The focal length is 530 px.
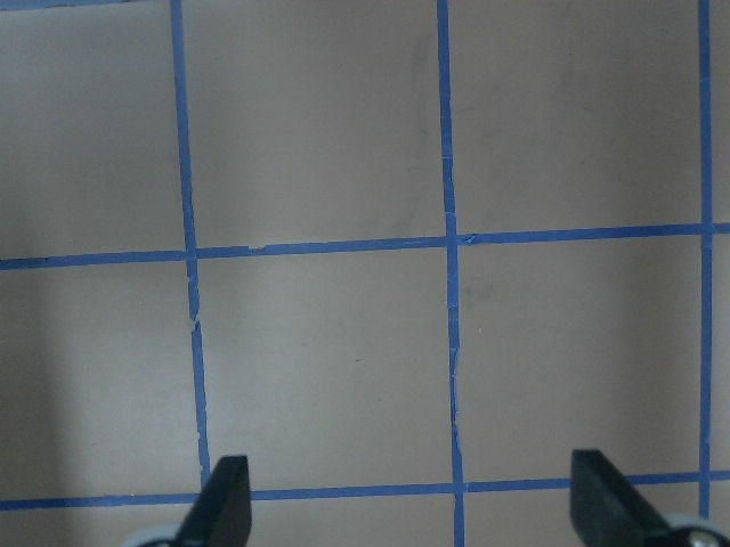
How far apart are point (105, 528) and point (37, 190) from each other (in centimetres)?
33.0

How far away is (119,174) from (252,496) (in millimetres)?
329

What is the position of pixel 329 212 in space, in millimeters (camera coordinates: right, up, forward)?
(-35, 58, 489)

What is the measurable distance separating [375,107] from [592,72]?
0.649 ft

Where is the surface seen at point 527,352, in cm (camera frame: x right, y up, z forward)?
(15.1, -7.3, 49.5)

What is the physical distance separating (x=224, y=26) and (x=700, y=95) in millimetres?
435

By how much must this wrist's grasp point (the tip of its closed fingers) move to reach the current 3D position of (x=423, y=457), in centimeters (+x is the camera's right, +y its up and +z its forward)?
(4.2, -11.6, 34.3)

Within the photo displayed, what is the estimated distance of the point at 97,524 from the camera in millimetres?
512

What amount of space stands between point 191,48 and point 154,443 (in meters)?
0.371

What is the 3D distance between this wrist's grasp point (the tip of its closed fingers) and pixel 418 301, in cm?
33.6

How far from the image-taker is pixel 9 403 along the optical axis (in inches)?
19.88

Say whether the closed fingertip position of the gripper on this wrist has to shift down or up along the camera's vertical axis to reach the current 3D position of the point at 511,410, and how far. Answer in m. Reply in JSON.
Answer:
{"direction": "down", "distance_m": 0.070}

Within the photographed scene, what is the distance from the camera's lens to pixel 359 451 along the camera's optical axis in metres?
0.504

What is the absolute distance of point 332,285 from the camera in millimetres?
493

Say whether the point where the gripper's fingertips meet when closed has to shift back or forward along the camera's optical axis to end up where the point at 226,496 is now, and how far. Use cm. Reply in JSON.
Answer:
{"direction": "back", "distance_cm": 3.6}

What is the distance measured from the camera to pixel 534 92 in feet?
1.570

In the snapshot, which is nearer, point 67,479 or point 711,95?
point 711,95

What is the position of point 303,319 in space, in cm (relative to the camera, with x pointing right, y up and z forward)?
(-5.9, -4.2, 49.6)

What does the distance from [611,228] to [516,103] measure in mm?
145

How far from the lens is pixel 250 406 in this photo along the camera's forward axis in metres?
0.502

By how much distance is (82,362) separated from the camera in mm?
501

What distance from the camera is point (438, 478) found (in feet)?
1.656

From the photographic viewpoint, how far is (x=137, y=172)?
48.8 cm
